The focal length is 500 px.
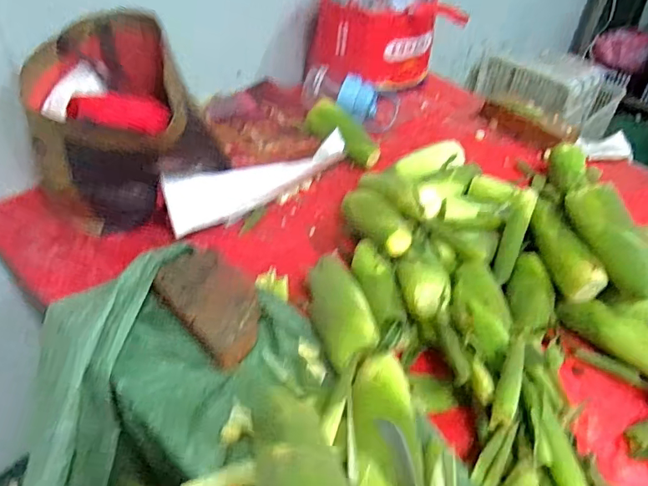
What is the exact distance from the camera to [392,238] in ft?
2.567

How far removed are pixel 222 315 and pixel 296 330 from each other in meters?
0.112

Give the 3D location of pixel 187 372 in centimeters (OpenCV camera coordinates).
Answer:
(-18.5, 17.5, 67.9)

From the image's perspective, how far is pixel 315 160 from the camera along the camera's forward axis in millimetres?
979

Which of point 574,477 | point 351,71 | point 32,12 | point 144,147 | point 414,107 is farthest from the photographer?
point 414,107

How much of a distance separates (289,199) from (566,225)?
1.607 ft

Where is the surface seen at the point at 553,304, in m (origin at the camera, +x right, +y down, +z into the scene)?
(0.353, 0.094, 0.772)

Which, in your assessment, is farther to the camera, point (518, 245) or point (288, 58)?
point (288, 58)

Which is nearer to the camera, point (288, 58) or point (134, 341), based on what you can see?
point (134, 341)

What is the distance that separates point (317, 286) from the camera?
0.750 meters

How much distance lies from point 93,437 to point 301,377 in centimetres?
29.4

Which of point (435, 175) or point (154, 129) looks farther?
point (435, 175)

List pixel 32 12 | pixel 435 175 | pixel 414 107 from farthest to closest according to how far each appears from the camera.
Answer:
1. pixel 414 107
2. pixel 435 175
3. pixel 32 12

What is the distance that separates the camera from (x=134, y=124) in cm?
67.5

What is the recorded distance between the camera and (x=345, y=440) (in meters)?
0.570

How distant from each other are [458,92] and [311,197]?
652 mm

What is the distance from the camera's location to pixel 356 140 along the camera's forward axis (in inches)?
41.30

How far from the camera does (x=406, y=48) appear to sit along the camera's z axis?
3.980 feet

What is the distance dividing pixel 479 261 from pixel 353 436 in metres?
0.363

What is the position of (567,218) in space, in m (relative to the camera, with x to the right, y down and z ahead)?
(0.391, -0.040, 0.805)

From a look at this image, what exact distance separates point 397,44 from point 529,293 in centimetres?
70.7

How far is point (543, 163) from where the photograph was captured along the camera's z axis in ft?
3.836

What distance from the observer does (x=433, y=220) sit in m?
0.851
